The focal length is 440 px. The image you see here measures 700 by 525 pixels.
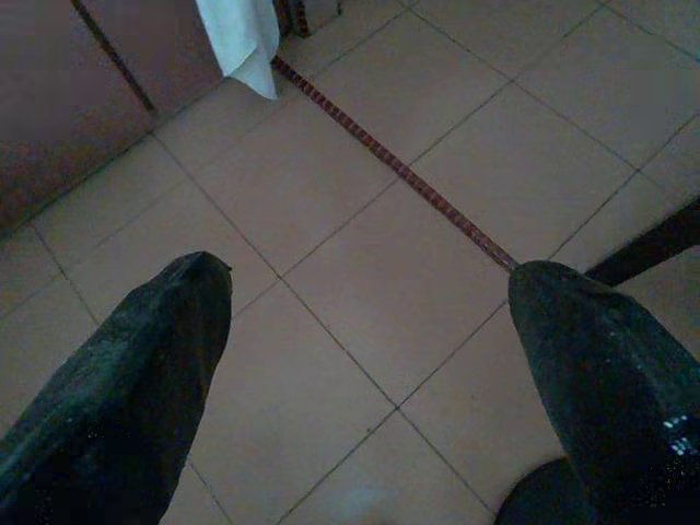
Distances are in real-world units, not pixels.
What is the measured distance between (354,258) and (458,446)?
36.1 cm

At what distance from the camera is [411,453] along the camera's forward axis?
70.2 centimetres

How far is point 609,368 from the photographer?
0.065 m

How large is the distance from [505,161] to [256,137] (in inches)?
20.03

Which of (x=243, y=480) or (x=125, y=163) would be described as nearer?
(x=243, y=480)

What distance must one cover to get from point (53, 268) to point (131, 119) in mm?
331

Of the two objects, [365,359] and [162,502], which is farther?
[365,359]

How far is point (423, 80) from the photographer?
935 mm

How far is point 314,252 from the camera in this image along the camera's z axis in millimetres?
835

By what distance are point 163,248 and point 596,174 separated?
83.6 cm

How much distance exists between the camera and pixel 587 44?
92.0 cm

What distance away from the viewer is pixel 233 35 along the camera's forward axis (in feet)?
2.422

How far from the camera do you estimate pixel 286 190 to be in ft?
2.897

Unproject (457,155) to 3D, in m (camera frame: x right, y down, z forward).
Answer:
(0.209, -0.199, 0.869)

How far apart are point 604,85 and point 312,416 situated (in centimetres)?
84.6

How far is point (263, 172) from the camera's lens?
90.4 cm

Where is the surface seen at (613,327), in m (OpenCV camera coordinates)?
(0.039, 0.011, 0.066)

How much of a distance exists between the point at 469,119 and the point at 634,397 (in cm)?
90.5

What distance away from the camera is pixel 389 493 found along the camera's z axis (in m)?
0.686

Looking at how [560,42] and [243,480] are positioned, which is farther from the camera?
[560,42]

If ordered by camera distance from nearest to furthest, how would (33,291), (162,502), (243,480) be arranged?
1. (162,502)
2. (243,480)
3. (33,291)

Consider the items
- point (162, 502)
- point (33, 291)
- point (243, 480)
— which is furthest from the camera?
point (33, 291)

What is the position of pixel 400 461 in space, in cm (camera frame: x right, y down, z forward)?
(7.9, 32.2, 70.0)
